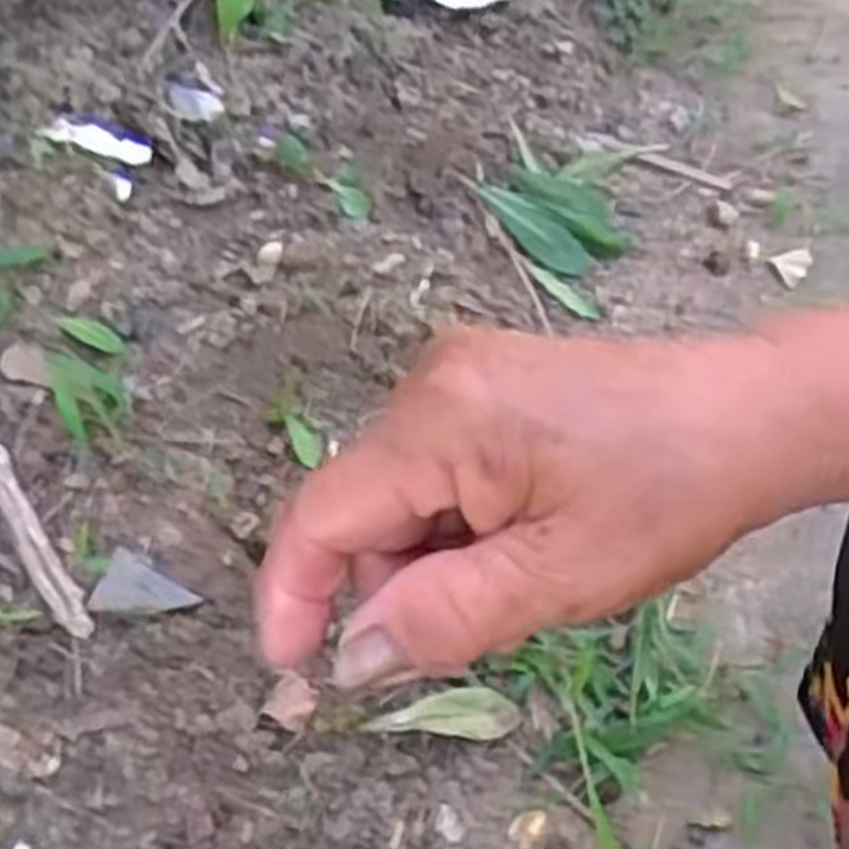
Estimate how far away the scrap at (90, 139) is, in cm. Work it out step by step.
Endpoints: (46, 127), (151, 161)
True span: about 7.3 cm
Span in pixels = sqrt((151 - 46)^2 + (161 - 127)^2) = 110 px
Focal length: about 1200 px
Depth = focal length * true span / span in pixels = 1200 * 7.3 / 110 = 79.6 cm
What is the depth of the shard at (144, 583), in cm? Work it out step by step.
Endpoints: (88, 600), (202, 600)
True span: about 6.1 cm
Span in pixels = 202 - 88 = 114 px
Depth = focal length * true span / span in pixels = 1200 * 6.1 / 114 = 64.2 cm
